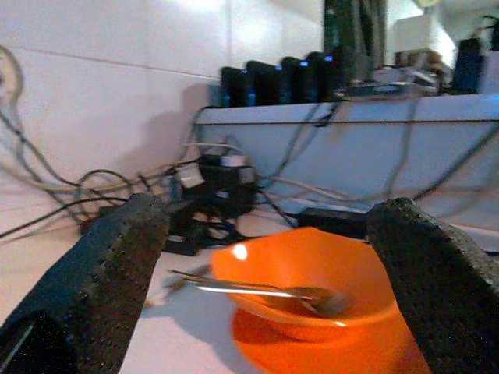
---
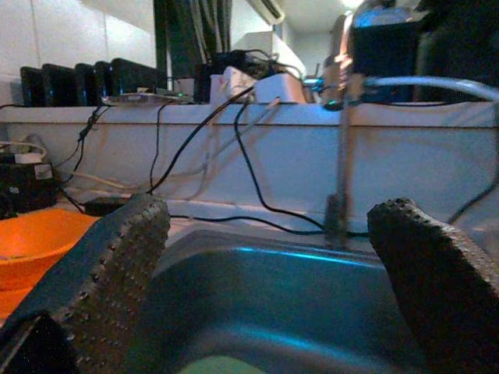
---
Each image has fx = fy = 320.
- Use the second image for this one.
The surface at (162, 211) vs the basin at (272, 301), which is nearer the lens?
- The surface at (162, 211)
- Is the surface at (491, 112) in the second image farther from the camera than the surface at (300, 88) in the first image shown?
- No
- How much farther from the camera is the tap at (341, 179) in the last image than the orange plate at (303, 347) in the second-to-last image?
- 21.7 centimetres
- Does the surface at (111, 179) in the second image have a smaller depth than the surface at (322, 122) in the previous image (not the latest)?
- No
